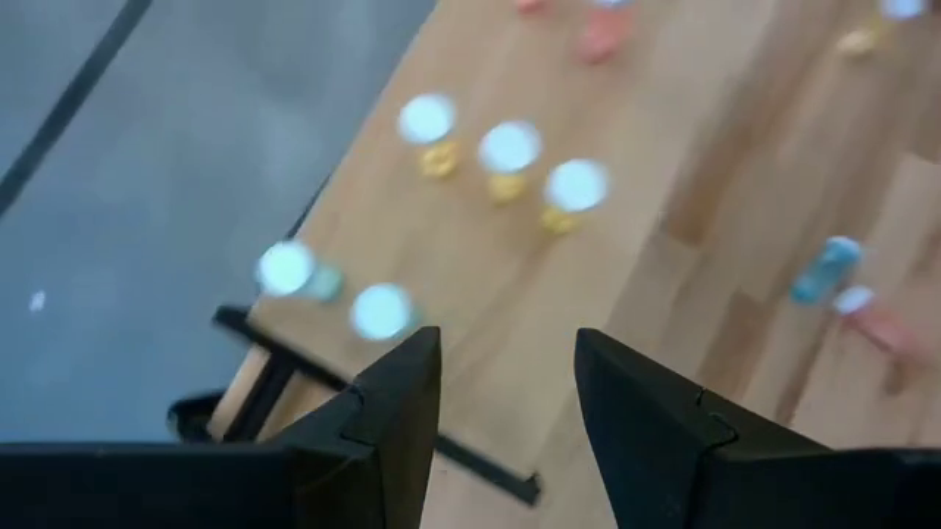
- Should the gripper go up or down in the onboard camera view so it's aimed squarely at the yellow bottles at [507, 153]?
- Up
- How far ahead, along the approach direction, is the yellow bottles at [507, 153] from the gripper fingers?
- 0.149 m
